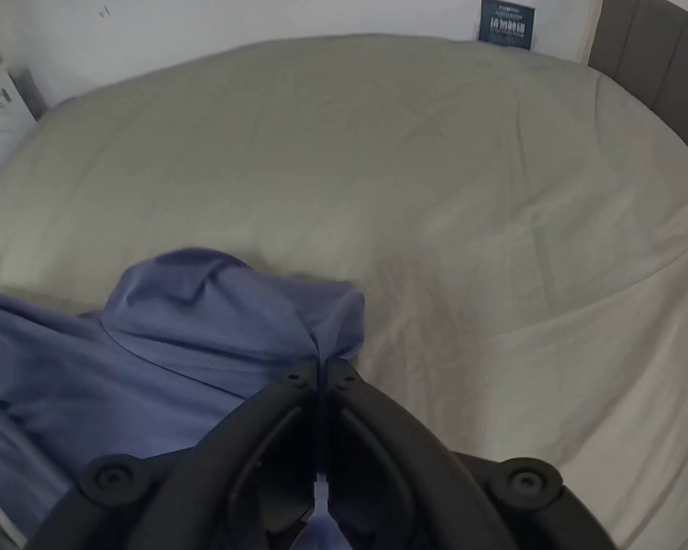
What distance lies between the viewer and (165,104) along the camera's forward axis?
439 millimetres

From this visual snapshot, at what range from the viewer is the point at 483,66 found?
1.420ft

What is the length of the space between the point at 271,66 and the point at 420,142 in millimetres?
390

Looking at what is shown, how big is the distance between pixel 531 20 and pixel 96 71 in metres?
1.51

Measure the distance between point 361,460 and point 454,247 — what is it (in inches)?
8.05

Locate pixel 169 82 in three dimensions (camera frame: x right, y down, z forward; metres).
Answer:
(-0.422, -0.454, 0.515)

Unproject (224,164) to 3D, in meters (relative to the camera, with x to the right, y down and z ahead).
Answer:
(-0.144, -0.131, 0.316)

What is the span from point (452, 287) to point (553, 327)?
9.5cm

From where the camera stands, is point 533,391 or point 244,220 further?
point 244,220

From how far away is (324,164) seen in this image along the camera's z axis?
0.30 metres

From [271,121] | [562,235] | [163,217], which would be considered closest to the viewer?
[562,235]

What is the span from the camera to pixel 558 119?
1.061 ft

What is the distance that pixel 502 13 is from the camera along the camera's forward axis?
1.682ft

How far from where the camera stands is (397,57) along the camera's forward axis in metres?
0.46

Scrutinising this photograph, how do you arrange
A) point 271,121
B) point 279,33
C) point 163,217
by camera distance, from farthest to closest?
point 279,33 → point 271,121 → point 163,217

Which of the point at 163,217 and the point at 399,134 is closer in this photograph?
the point at 163,217

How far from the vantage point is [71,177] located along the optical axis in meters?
0.35

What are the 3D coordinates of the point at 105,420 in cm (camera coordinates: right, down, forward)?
(-19.9, 13.5, 17.8)

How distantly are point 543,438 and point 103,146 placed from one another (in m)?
0.73

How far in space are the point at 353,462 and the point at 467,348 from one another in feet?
0.50

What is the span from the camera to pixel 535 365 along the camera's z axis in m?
0.19

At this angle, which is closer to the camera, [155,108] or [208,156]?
[208,156]

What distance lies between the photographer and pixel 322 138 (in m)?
0.33
